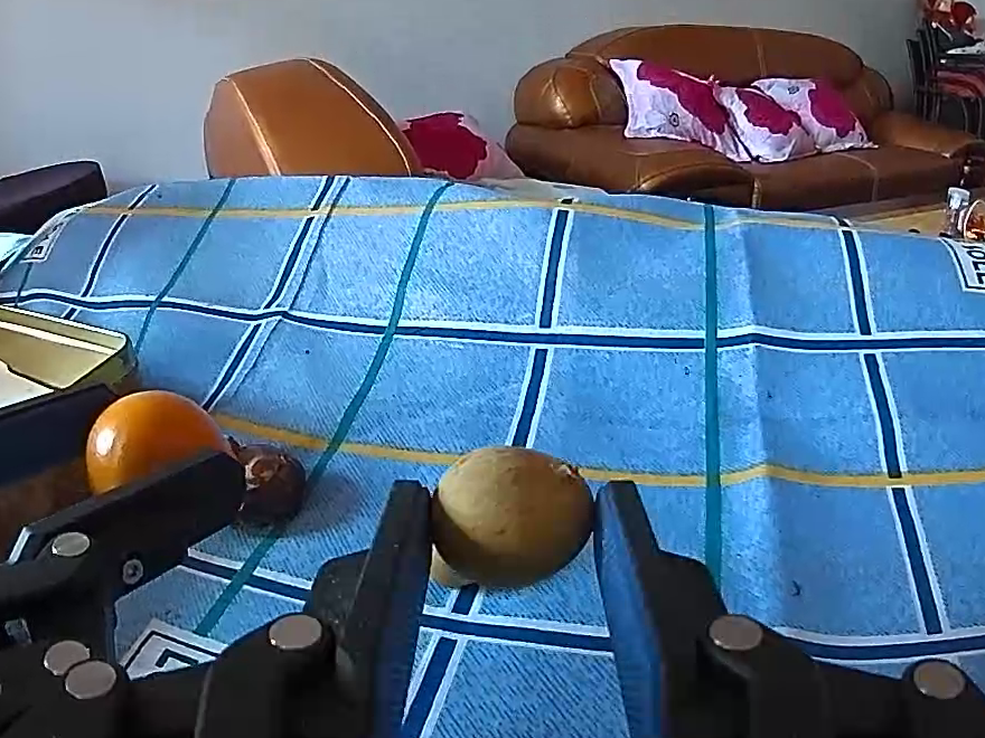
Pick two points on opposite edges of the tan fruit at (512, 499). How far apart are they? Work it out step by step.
Real size ≈ 2.5 cm
Endpoints: (511, 588), (514, 446)
Size in pixels = √((514 − 511)² + (588 − 446)²) = 142 px
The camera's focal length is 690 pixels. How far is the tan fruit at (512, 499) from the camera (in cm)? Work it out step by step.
Depth = focal length × real size ÷ size in pixels = 690 × 2.5 ÷ 142 = 12.1 cm
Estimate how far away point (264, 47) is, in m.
2.255
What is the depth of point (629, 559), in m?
0.096
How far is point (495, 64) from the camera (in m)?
2.621
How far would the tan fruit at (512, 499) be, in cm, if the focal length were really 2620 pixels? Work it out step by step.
Depth = focal length × real size ÷ size in pixels = 2620 × 2.5 ÷ 142 = 46.1 cm
